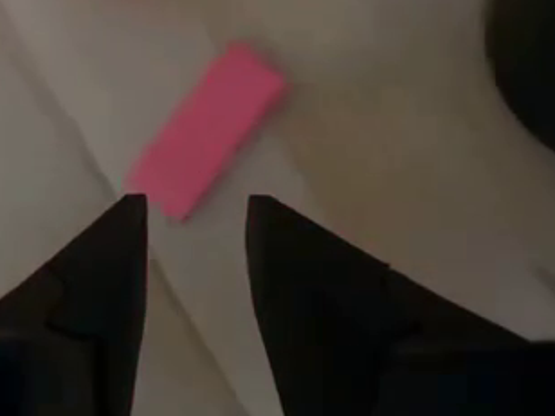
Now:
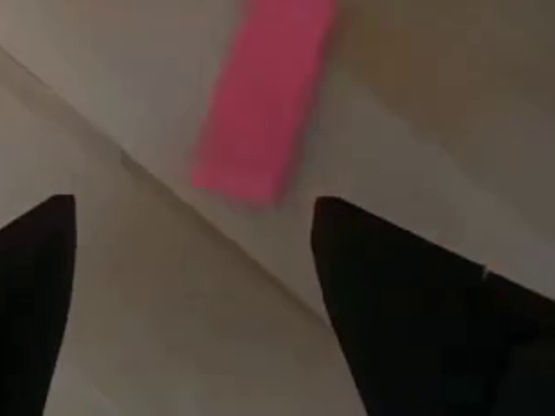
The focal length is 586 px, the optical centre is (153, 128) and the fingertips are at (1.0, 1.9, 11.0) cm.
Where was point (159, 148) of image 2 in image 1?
[113, 149]
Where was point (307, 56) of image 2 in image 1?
[249, 114]
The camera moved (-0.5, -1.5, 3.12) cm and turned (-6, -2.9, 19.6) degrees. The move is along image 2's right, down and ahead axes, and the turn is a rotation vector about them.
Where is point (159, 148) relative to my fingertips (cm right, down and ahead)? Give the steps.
In image 1: (113, 149)
Lens distortion: small
Without the rotation = (113, 149) rotated by (6, 2.9, -19.6) degrees = (141, 96)
Parallax in y = 96 - 148 = -52 px
Pixels from centre = 96 - 128 = -32 px
Depth = (focal length · move down - pixels from centre · move ahead) / parallax = (586 · (-1.5) - (-32) · 3.12) / (-52) = (-879 - (-99.84)) / (-52) = -779.16 / (-52) = 15.0 cm
Right of the camera = (x - centre x) · depth / focal length = (159 - 153) · 15.0 / 586 = 0.2 cm
Down from the camera = (y - centre y) · depth / focal length = (148 - 128) · 15.0 / 586 = 0.5 cm
From the fingertips = (right, down, depth) - fingertips = (0.2, 0.5, 15.0) - (1.0, 1.9, 11.0) = (-0.8, -1.4, 4.0) cm
If I closed now, would that point be between the fingertips? no
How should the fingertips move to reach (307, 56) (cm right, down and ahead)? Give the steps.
In image 1: (249, 114)
Lens distortion: small
Without the rotation = (249, 114) rotated by (6, 2.9, -19.6) degrees = (259, 16)
Parallax in x = 259 - 307 = -48 px
Pixels from centre = 259 - 153 = 106 px
Depth = (focal length · move right - pixels from centre · move ahead) / parallax = (586 · (-0.5) - 106 · 3.12) / (-48) = (-293 - 330.72) / (-48) = -623.72 / (-48) = 13.0 cm
Right of the camera = (x - centre x) · depth / focal length = (307 - 153) · 13.0 / 586 = 3.4 cm
Down from the camera = (y - centre y) · depth / focal length = (56 - 128) · 13.0 / 586 = -1.6 cm
From the fingertips = (right, down, depth) - fingertips = (3.4, -1.6, 13.0) - (1.0, 1.9, 11.0) = (2.4, -3.5, 2.0) cm
If I closed now, would that point be between the fingertips? no
